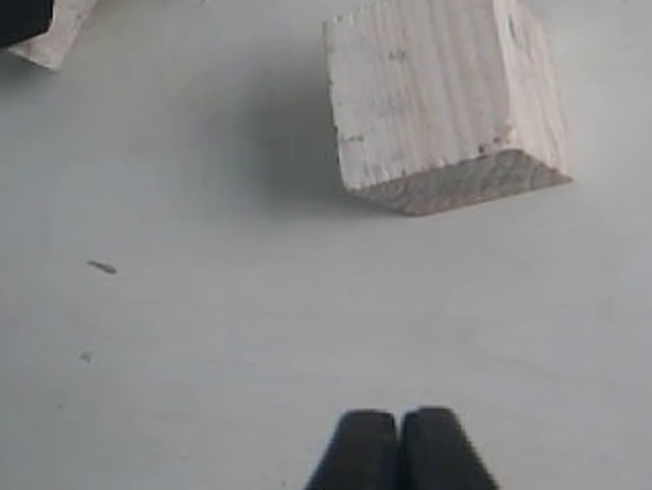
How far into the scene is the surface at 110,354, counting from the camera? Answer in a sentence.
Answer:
In this image, the depth of the surface at 110,354 is roughly 0.363 metres.
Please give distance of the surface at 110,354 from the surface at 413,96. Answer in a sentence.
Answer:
Going straight from the surface at 110,354 to the surface at 413,96 covers 0.163 metres.
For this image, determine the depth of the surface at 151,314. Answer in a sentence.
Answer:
The image puts the surface at 151,314 at a depth of 0.356 metres.
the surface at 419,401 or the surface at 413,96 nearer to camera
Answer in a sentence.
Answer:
Between the surface at 419,401 and the surface at 413,96, the lens is nearest to the surface at 413,96.
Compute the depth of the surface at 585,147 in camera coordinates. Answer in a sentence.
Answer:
Looking through the camera, the surface at 585,147 is about 0.285 metres away.
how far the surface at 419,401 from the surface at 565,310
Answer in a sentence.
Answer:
A straight line from the surface at 419,401 to the surface at 565,310 would be 0.053 metres long.
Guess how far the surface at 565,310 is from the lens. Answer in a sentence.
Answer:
The estimated depth of the surface at 565,310 from the camera is 0.283 metres.
